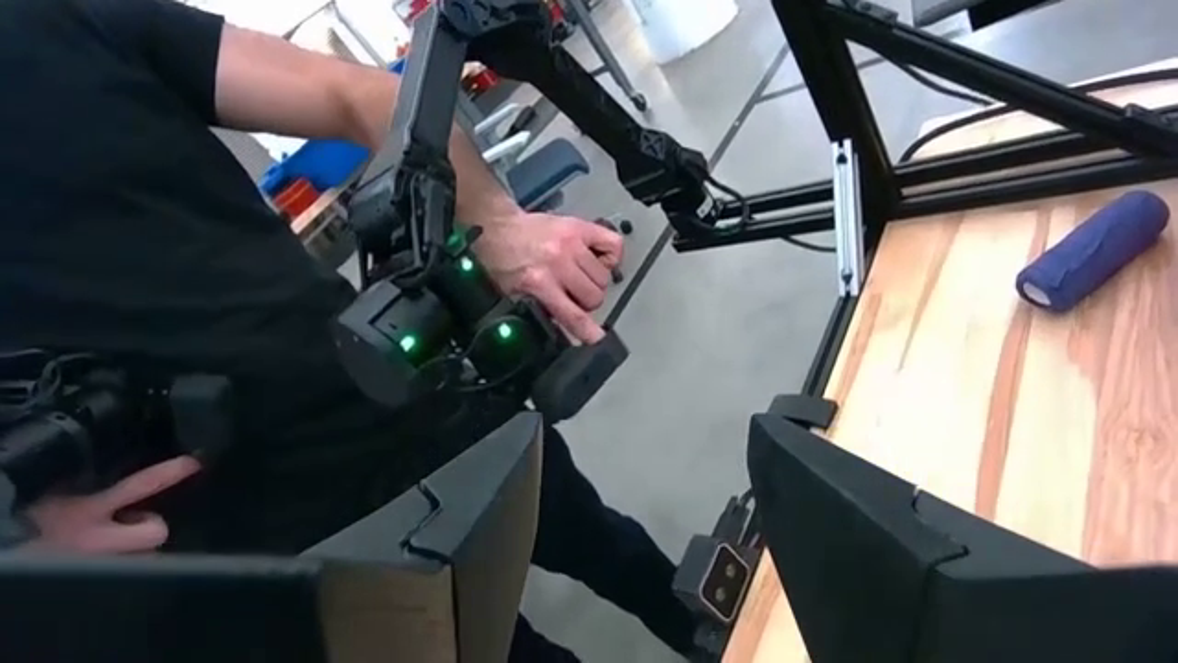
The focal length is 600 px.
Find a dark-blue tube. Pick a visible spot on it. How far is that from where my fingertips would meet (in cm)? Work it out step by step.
Where the fingertips would meet: pixel (646, 435), depth: about 10.9 cm
Dark-blue tube: pixel (1064, 275), depth: about 43.2 cm
Forward = object depth - fingertip depth = 43.2 - 10.9 = 32.3 cm
Right of the fingertips: about 33.9 cm
Down from the fingertips: about -6.2 cm
Distance = sqrt(forward^2 + right^2 + down^2) = sqrt(32.3^2 + 33.9^2 + (-6.2)^2) = 47.2 cm
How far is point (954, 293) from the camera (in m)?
0.519
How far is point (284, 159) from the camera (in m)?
2.857
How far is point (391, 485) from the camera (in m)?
0.597
